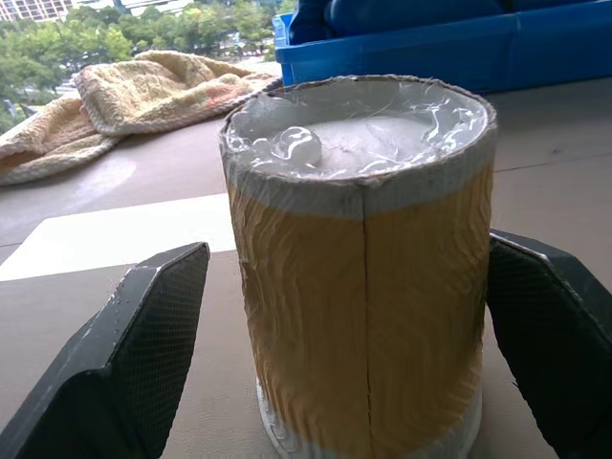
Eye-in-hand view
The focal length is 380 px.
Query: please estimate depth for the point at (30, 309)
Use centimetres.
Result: 17.7 centimetres
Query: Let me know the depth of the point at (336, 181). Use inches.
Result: 2.3 inches
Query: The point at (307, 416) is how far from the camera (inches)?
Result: 3.2 inches
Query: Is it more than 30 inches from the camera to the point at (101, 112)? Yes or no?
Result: No
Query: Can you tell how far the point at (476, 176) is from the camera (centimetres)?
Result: 6.5 centimetres
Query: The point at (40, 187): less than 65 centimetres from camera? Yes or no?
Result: Yes
